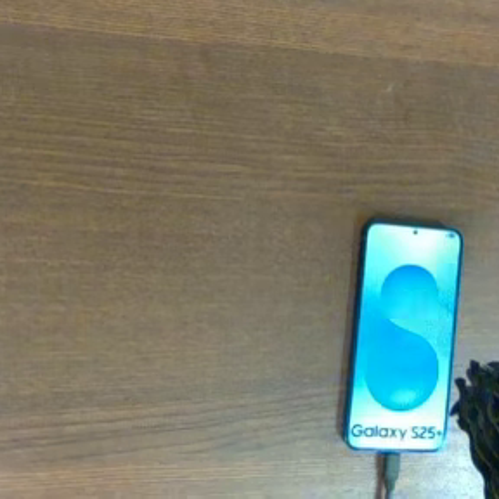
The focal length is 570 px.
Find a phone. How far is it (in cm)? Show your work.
Location: (409, 271)
Edge pixels: (393, 450), (412, 224)
Size in pixels = √((412 − 393)² + (450 − 224)²) = 227 px
True size ≈ 15.9 cm
Depth = focal length × true size ÷ size in pixels = 570 × 15.9 ÷ 227 = 39.9 cm
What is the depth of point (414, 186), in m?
0.409
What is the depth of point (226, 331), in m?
0.378
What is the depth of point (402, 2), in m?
0.412
